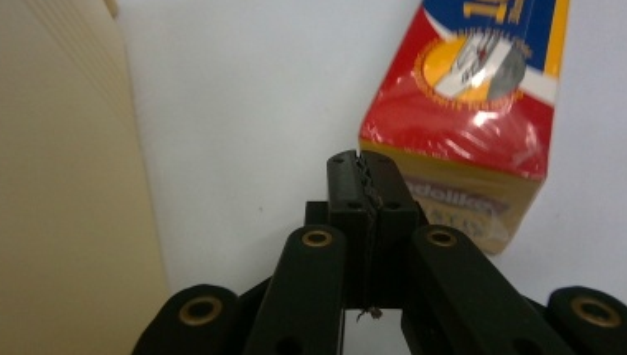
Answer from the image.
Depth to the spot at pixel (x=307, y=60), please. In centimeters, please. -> 21.3 centimeters or so.
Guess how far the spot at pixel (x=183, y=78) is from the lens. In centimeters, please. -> It's about 22.6 centimeters away.
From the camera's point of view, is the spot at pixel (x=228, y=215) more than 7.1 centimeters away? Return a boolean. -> True
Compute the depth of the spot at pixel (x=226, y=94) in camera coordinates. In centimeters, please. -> 21.0 centimeters from the camera.
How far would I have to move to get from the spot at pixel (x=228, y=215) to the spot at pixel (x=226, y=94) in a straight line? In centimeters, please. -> 8.1 centimeters or so.
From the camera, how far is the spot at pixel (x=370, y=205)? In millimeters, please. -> I'd say 82 millimeters.
